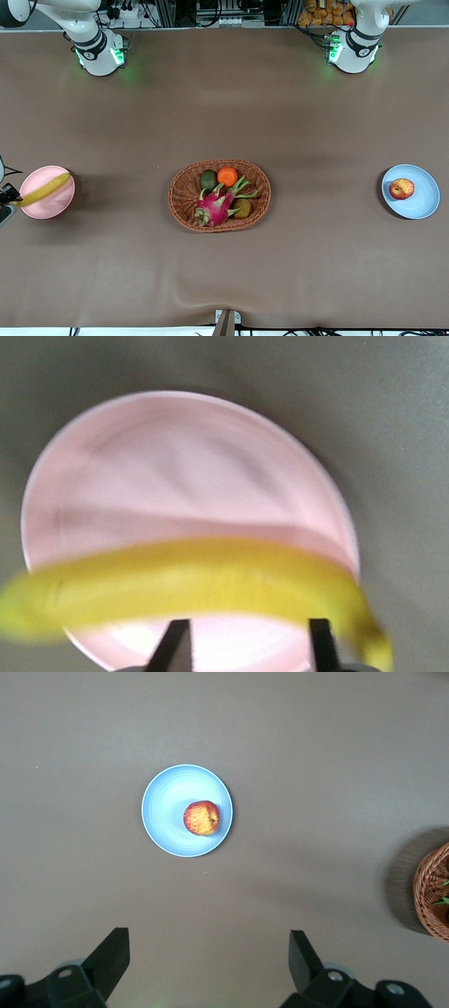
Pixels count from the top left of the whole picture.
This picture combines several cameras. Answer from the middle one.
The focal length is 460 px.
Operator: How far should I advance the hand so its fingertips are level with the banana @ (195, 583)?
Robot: 1.8 in along the approach axis.
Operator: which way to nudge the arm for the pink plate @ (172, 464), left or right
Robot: Left, judging by the image.
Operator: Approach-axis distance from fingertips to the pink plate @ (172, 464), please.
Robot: Still 4.5 in.
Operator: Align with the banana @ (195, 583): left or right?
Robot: Easy: left.
